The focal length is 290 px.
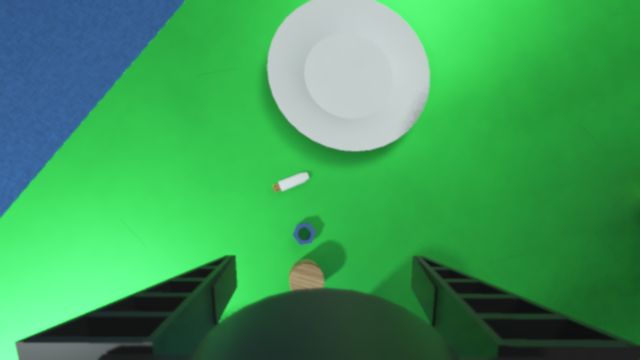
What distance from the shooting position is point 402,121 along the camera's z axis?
0.30m

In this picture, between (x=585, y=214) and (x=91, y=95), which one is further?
(x=91, y=95)

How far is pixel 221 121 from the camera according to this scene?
11.26 inches

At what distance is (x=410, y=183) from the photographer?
0.30 m

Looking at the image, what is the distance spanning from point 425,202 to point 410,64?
0.15 metres

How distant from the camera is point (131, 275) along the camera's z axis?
0.848 feet

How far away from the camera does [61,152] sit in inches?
10.41

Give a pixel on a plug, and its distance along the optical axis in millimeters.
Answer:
(290,182), 281 millimeters

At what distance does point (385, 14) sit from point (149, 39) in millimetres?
881

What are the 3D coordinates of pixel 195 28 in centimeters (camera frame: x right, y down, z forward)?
(-12.8, -15.6, 29.5)

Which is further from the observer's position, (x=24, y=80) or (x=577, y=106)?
(x=24, y=80)

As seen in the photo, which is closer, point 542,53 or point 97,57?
point 542,53

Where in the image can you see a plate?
(348, 73)

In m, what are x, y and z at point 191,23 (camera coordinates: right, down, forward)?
(-0.132, -0.161, 0.295)

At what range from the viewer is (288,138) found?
29.2 centimetres

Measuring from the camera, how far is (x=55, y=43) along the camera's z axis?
2.820 feet

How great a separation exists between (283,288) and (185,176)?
142mm

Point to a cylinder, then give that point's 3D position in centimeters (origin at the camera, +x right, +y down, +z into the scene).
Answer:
[305,275], at (-1.3, 8.4, 25.2)

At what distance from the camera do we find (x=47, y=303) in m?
0.25

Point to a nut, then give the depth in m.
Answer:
(311, 233), 0.272 m
